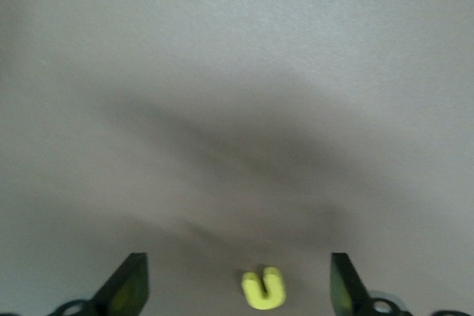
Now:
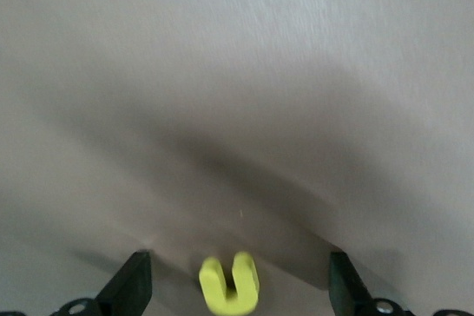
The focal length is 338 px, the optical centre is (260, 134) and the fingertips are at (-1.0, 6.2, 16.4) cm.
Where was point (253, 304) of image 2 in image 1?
[282, 299]
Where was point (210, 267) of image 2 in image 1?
[249, 279]
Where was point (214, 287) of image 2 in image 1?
[254, 291]
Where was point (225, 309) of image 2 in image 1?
[262, 304]
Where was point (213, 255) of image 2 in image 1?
[249, 269]
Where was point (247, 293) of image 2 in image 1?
[277, 292]
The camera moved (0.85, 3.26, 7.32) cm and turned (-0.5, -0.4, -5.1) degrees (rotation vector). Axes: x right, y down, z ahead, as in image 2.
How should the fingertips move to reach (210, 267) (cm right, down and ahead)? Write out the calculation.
Same point in image 1: (249, 279)
Lens distortion: small
Corrected for the turn = (249, 279) rotated by (0.5, 0.4, 5.1) degrees = (239, 274)
Parallax in x = 239 - 210 = 29 px
Pixels from centre = 239 - 260 = -21 px
Depth = (focal length * move right - pixels from centre * move ahead) / parallax = (338 * 0.85 - (-21) * 7.32) / 29 = (287.3 - (-153.72)) / 29 = 441.02 / 29 = 15.2 cm
Right of the camera = (x - centre x) * depth / focal length = (210 - 260) * 15.2 / 338 = -2.2 cm
Down from the camera = (y - centre y) * depth / focal length = (267 - 134) * 15.2 / 338 = 6.0 cm
Offset = (right, down, depth) - fingertips = (-2.2, 6.0, 15.2) - (-1.0, 6.2, 16.4) = (-1.2, -0.2, -1.2) cm
Is that point where the fingertips would close? yes
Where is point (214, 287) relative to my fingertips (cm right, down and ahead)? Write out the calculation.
Same point in image 1: (254, 291)
Lens distortion: small
Corrected for the turn = (254, 291) rotated by (0.5, 0.4, 5.1) degrees = (243, 286)
Parallax in x = 243 - 214 = 29 px
Pixels from centre = 243 - 260 = -17 px
Depth = (focal length * move right - pixels from centre * move ahead) / parallax = (338 * 0.85 - (-17) * 7.32) / 29 = (287.3 - (-124.44)) / 29 = 411.74 / 29 = 14.2 cm
Right of the camera = (x - centre x) * depth / focal length = (214 - 260) * 14.2 / 338 = -1.9 cm
Down from the camera = (y - centre y) * depth / focal length = (287 - 134) * 14.2 / 338 = 6.4 cm
Offset = (right, down, depth) - fingertips = (-1.9, 6.4, 14.2) - (-1.0, 6.2, 16.4) = (-0.9, 0.2, -2.2) cm
Is that point where the fingertips would close? yes
